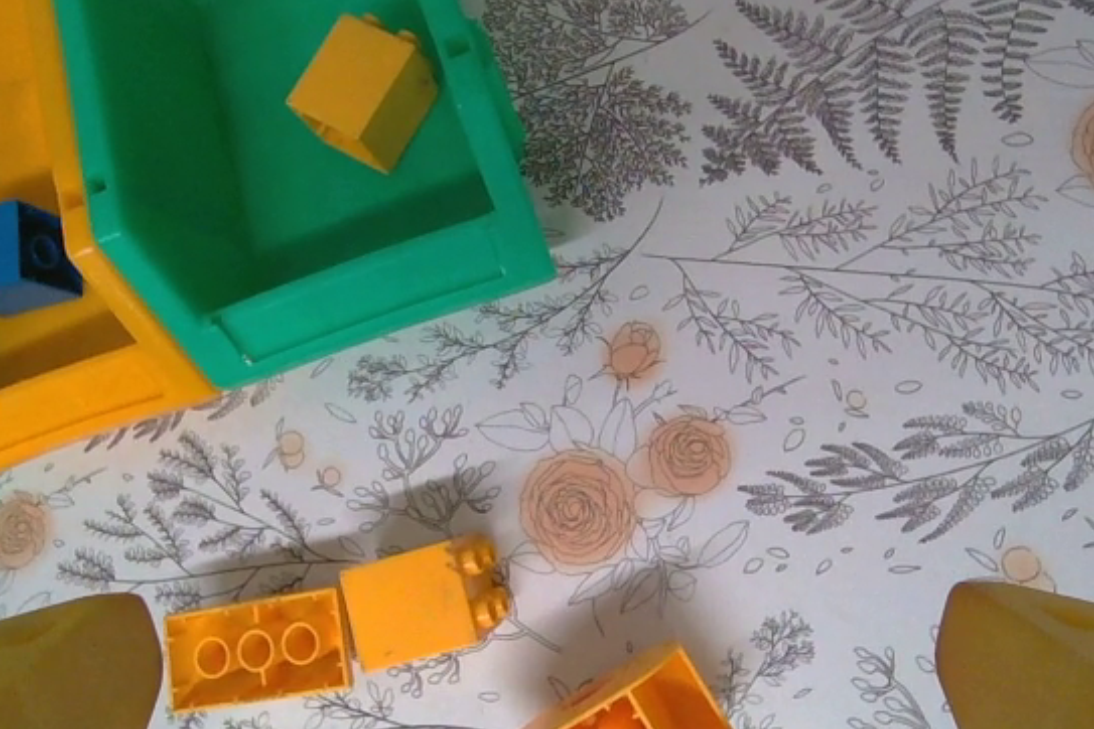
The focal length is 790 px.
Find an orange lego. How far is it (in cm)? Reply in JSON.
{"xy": [420, 603], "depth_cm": 23.8}
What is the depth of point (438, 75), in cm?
29.6
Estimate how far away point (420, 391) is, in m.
0.282
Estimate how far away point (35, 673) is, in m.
0.073
